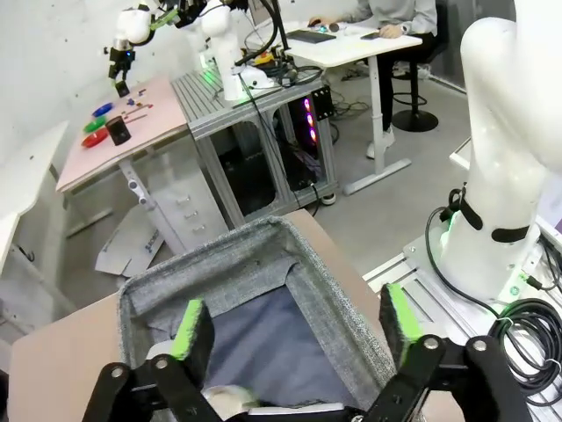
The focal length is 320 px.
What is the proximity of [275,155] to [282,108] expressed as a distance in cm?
54.6

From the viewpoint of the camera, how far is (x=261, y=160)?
1.889 m

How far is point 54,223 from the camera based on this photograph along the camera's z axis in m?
2.158

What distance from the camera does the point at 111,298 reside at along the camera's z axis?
431 millimetres

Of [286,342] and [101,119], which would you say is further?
[101,119]

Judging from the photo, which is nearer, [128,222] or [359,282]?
[359,282]

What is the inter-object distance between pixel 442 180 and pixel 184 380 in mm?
1947

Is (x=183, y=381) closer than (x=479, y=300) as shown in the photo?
Yes

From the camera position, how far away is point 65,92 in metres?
2.152

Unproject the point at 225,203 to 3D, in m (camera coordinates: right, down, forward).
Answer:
(-0.261, -0.058, 1.470)

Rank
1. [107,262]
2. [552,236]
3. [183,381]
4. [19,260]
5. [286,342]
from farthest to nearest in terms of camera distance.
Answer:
[107,262]
[19,260]
[552,236]
[286,342]
[183,381]

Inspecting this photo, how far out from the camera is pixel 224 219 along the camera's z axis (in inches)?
64.77

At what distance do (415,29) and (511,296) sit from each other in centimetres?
162.7

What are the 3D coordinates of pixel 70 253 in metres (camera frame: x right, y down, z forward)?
(-1.568, 0.280, 2.003)

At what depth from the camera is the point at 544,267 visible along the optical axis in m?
0.408

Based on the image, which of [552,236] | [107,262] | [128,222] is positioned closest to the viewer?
[552,236]

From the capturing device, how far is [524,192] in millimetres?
284

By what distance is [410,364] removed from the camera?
8.4cm

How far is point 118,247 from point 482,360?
6.690ft

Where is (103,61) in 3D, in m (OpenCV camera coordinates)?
(-1.498, -1.295, 2.168)

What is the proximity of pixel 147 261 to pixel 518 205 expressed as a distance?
173.0cm

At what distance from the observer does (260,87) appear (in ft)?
4.064

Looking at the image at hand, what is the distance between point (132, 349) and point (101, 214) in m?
2.332
